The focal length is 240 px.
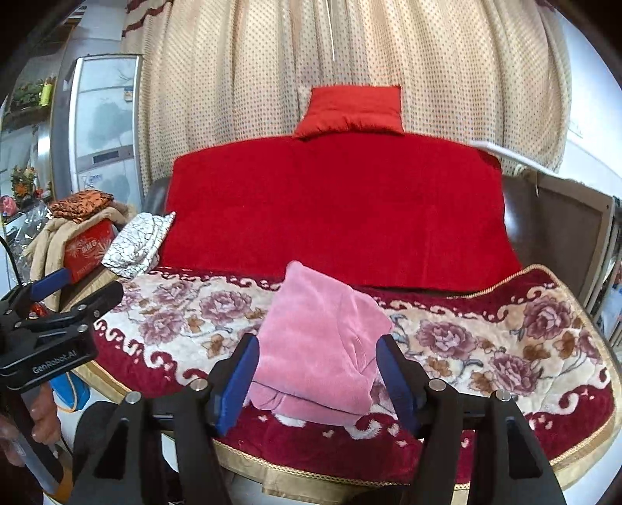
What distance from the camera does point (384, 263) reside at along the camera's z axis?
647mm

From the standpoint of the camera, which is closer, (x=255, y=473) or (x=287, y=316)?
(x=255, y=473)

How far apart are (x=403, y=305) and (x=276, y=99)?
3.354 feet

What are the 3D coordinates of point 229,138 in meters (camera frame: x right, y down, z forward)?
(-0.429, -0.674, 1.001)

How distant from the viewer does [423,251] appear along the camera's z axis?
61.5cm

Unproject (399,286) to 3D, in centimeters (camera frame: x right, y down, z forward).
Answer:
(23.4, 3.6, 62.7)

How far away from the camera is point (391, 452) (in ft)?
0.792

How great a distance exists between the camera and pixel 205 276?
0.707 m

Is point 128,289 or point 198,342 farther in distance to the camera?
point 128,289

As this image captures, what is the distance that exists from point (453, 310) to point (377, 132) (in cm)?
61.1

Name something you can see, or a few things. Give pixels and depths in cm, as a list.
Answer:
- pink garment [319,342]: 33.8 cm

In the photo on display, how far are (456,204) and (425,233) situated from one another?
154mm

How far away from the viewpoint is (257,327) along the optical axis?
48.4 centimetres

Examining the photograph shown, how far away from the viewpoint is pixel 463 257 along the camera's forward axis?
1.947ft

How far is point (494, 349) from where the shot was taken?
1.241ft

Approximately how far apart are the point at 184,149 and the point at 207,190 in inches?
19.96

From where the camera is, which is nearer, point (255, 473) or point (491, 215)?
point (255, 473)

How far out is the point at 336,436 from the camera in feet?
0.894
